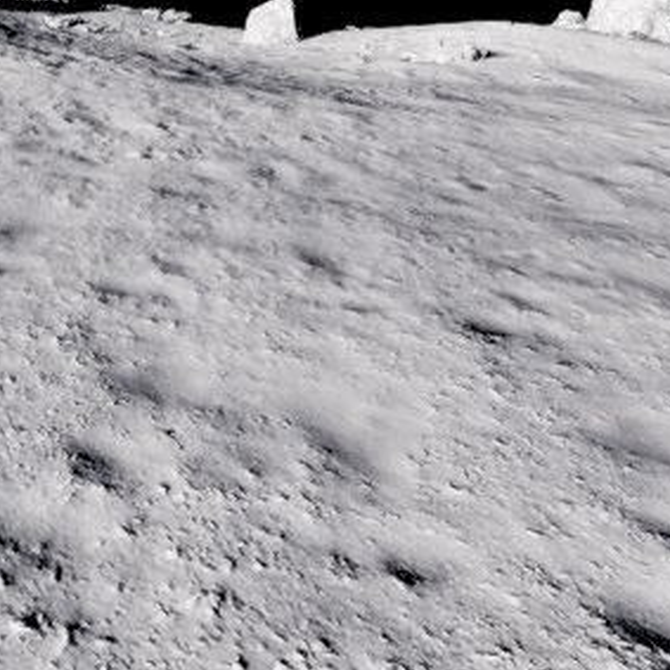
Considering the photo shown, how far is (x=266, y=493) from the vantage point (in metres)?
5.42

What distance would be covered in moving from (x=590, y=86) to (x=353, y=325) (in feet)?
73.8

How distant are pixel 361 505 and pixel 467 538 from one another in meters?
0.72

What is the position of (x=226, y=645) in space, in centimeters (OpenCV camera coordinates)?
(-62, 170, 413)

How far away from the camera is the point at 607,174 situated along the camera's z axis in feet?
53.0

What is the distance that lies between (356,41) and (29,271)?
31.7m

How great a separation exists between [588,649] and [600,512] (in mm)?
1429

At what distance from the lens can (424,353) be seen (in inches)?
312

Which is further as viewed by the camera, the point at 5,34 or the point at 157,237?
the point at 5,34

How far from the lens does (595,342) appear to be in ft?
28.8

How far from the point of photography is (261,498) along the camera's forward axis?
5.36 metres

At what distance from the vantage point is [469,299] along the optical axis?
9.42 meters

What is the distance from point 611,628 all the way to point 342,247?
6.54 metres

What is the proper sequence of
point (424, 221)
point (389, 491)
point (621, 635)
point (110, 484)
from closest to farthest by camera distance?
point (621, 635)
point (110, 484)
point (389, 491)
point (424, 221)

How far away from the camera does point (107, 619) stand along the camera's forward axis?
4095mm

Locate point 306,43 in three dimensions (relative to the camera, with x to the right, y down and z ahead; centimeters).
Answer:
(-165, -1435, 3781)

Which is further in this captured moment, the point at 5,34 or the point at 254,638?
the point at 5,34

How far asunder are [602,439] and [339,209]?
6.29 metres

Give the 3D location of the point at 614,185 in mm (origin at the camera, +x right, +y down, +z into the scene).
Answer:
(4883, -2740, 15307)

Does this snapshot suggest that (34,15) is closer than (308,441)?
No

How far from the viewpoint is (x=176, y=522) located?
16.2 ft

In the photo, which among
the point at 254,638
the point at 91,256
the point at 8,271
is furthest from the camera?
the point at 91,256

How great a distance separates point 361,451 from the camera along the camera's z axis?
6.14 meters
